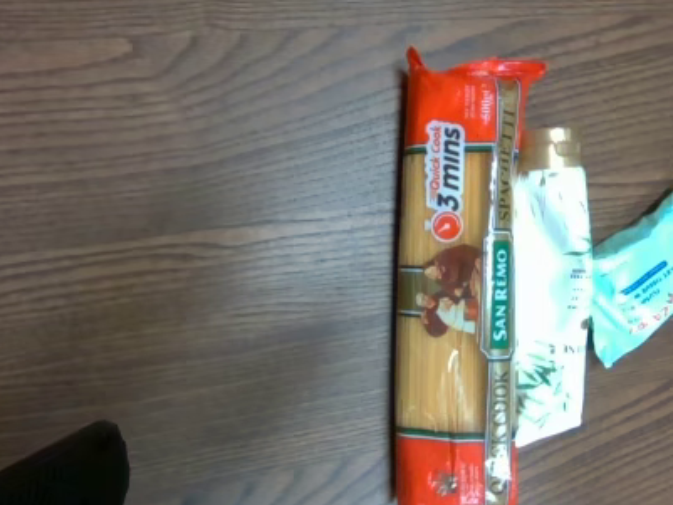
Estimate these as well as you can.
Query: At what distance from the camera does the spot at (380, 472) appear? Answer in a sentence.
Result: From the viewpoint of this photo, the spot at (380, 472) is 36.5cm away.
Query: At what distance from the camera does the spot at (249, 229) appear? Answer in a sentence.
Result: From the viewpoint of this photo, the spot at (249, 229) is 35.7cm away.
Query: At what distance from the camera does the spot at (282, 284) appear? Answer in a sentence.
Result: From the viewpoint of this photo, the spot at (282, 284) is 35.9cm away.
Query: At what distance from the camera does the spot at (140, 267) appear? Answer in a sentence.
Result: From the viewpoint of this photo, the spot at (140, 267) is 34.9cm away.
